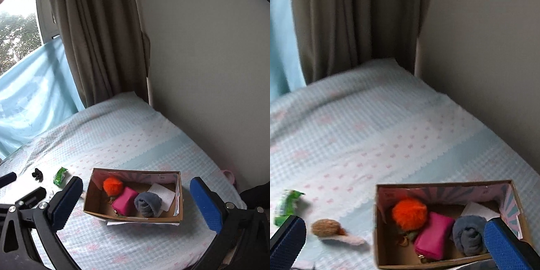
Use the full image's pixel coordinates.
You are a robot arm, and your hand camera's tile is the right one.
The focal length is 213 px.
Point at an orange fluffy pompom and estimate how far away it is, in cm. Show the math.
Pixel: (410, 213)
Opposite edges: (398, 202), (422, 226)
Span in pixels = sqrt((422 - 398)**2 + (226 - 202)**2) = 34 px
True span ~ 7.5 cm
Depth = focal length * true span / span in pixels = 213 * 7.5 / 34 = 47.0 cm
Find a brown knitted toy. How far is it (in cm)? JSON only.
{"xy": [326, 228], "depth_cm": 44.5}
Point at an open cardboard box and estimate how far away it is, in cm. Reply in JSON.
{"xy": [465, 261], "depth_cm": 34.2}
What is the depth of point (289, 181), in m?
0.539
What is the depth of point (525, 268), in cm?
6.5
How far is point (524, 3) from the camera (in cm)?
40.4
